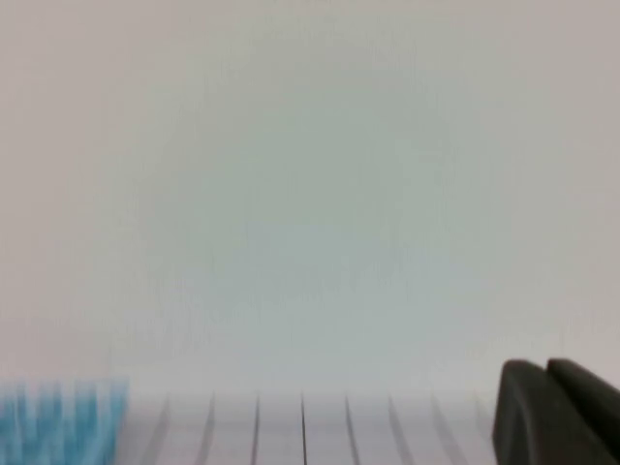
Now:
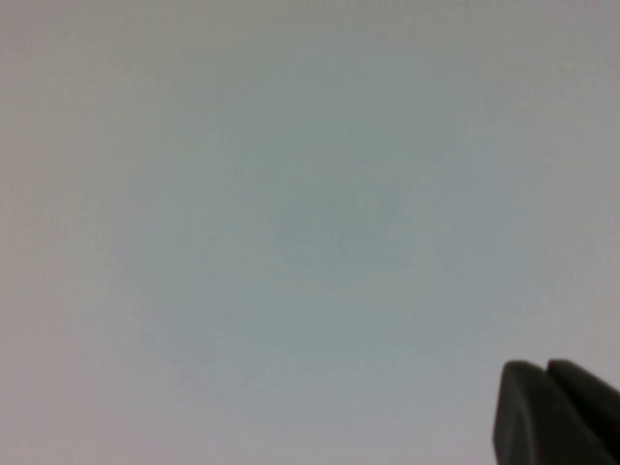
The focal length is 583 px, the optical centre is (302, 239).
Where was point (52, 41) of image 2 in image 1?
out of view
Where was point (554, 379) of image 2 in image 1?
on the gripper
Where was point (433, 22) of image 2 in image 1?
out of view
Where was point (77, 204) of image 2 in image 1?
out of view
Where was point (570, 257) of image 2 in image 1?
out of view
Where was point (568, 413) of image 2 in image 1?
on the gripper
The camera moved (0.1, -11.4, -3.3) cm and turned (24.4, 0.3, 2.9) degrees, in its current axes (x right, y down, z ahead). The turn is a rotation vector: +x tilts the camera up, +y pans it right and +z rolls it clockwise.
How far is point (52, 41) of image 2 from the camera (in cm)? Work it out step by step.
In image 1: out of view, so can't triangulate
Depth by eye ≈ 32.3 cm
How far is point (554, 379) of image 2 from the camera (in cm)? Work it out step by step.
In image 1: it moves with the camera, so can't triangulate
Depth by eye ≈ 10.3 cm
